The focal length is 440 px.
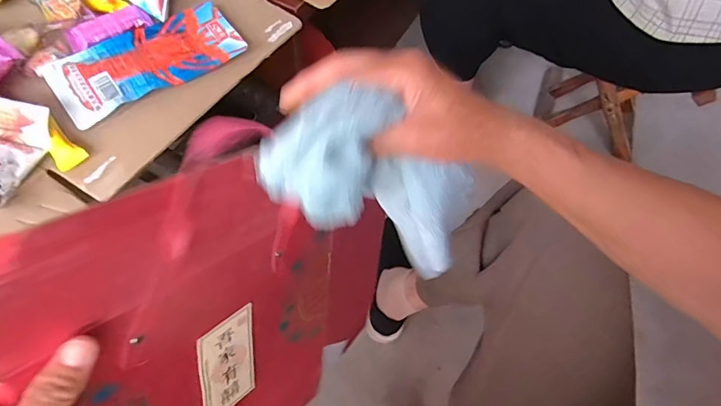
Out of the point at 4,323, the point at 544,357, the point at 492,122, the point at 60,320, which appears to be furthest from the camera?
the point at 544,357

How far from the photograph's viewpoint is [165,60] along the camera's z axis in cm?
49.1

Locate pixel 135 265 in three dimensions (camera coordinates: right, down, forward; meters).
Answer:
(-0.128, 0.035, 0.255)

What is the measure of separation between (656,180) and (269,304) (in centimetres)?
30.8

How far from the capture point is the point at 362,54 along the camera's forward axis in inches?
11.24

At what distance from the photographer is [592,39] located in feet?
2.276

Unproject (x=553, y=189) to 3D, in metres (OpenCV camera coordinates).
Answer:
(0.135, -0.010, 0.299)

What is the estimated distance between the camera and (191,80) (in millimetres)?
490

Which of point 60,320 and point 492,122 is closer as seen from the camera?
point 60,320

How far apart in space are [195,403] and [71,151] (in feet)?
0.886

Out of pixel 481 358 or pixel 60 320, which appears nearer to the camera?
pixel 60 320

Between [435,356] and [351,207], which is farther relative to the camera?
[435,356]

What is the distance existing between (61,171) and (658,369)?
37.63 inches

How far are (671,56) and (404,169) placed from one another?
0.616 m

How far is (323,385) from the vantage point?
0.785 metres

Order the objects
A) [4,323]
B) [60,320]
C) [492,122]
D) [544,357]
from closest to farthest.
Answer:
[4,323] < [60,320] < [492,122] < [544,357]

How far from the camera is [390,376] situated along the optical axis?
0.807 m

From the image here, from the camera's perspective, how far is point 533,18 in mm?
746

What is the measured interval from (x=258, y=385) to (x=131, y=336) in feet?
0.547

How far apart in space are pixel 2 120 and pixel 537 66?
106.6 cm

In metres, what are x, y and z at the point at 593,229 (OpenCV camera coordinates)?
(0.164, 0.018, 0.304)

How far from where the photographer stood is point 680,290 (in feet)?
1.011

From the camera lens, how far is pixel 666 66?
0.680 m
